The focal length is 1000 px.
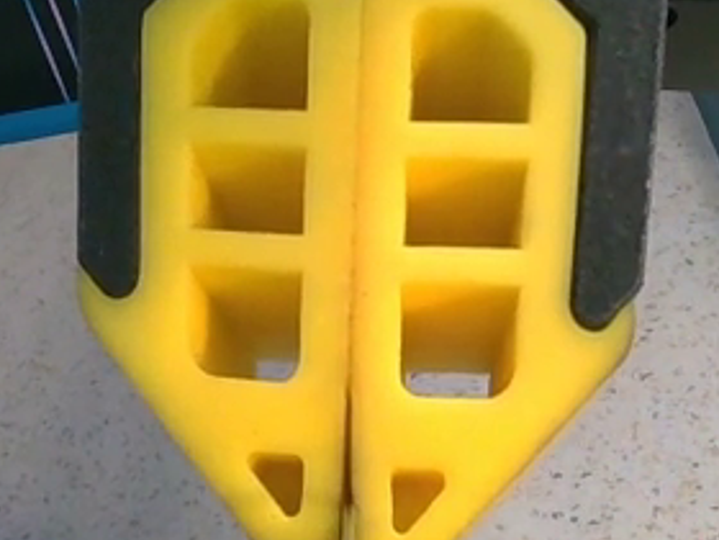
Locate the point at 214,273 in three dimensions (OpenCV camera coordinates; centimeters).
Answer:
(-1.3, 0.0, 9.0)

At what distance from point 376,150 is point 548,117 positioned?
1.5 cm

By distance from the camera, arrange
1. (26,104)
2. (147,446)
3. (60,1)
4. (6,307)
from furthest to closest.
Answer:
(26,104) → (60,1) → (6,307) → (147,446)

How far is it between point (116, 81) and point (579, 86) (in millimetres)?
40

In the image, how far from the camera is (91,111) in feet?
0.295

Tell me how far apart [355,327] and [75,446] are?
373 mm

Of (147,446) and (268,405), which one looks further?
(147,446)

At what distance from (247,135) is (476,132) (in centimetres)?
2.0

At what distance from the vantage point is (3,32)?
0.735 meters

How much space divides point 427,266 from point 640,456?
0.298 meters

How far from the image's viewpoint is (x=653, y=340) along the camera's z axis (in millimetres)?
407

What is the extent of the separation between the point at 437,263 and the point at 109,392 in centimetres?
39.6

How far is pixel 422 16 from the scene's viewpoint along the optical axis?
0.283ft

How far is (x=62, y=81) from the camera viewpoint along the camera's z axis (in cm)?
75.6

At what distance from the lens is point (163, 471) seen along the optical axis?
0.409 m

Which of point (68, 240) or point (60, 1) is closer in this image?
point (68, 240)

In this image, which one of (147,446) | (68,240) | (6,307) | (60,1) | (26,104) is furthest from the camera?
(26,104)

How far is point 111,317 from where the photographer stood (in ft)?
0.296

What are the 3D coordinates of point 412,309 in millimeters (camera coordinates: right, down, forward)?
(5, 4, 91)

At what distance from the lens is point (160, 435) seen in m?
0.427

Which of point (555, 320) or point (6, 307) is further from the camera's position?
point (6, 307)

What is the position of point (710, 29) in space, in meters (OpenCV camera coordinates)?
(0.045, -0.031, 0.131)

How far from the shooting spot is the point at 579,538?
1.112 feet
